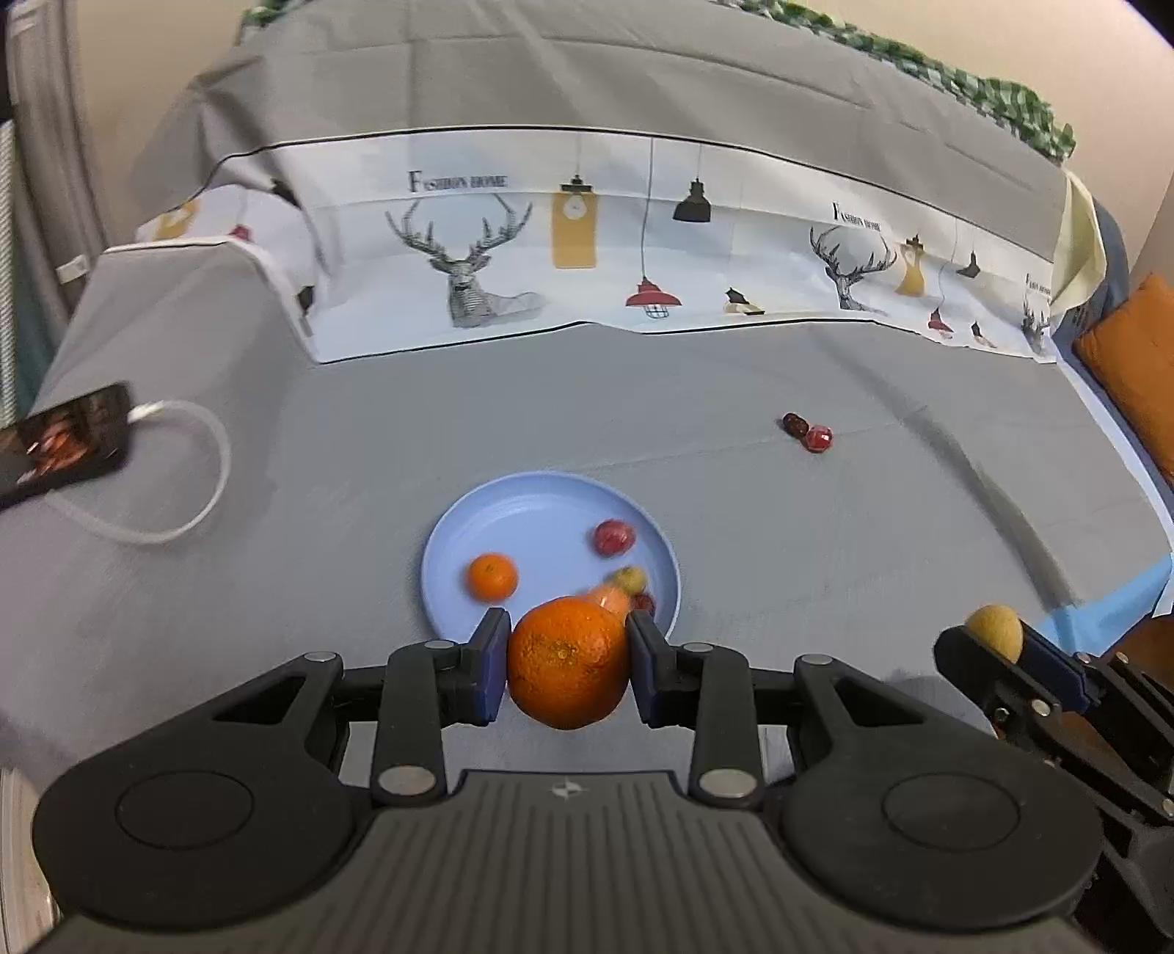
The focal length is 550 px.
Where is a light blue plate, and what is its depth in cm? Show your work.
Pixel: (513, 514)
Opposite edges: (422, 560), (671, 545)
Apparent size = sqrt((671 - 422)**2 + (560 - 545)**2) = 249 px
Real size ~ 19.7 cm
Distance from the camera = focal length * real size / apparent size = 550 * 19.7 / 249 = 43.5 cm
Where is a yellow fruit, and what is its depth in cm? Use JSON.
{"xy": [996, 631], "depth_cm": 14.3}
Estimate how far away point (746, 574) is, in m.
0.453
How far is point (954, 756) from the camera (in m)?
0.055
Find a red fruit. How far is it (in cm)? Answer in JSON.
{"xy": [818, 438], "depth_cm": 55.8}
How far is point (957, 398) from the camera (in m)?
0.676
